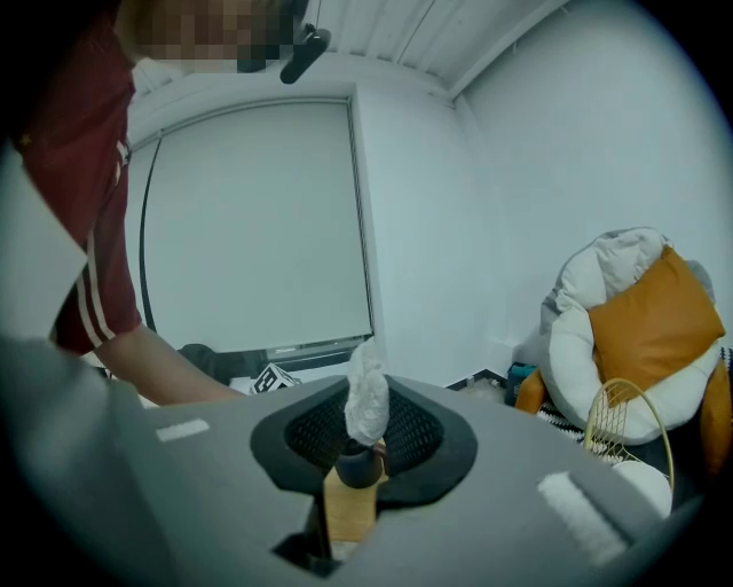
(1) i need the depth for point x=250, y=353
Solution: About 103.1 cm from the camera.
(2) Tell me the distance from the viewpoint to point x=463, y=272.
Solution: It's roughly 113.9 cm from the lens.
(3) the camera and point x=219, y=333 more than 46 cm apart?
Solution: yes
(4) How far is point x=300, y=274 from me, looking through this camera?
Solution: Somewhere near 104.1 cm.
